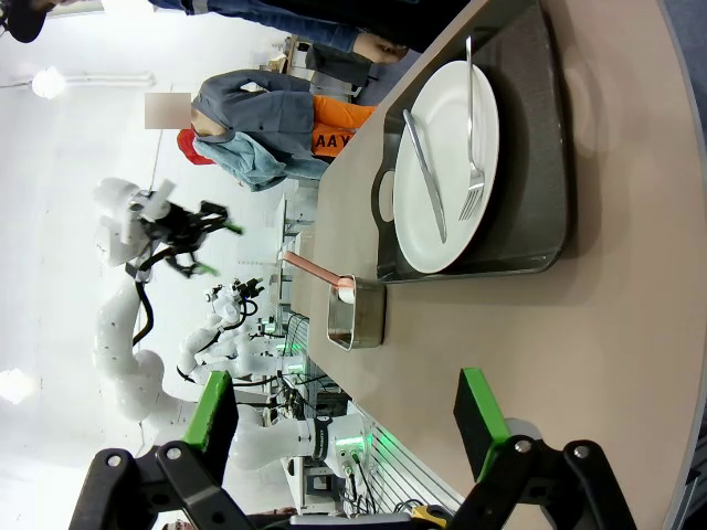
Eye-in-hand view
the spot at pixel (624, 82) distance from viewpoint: 225 mm
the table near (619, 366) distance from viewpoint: 228 mm
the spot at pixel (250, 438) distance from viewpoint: 967 mm
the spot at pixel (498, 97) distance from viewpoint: 376 mm
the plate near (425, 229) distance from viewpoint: 504 mm
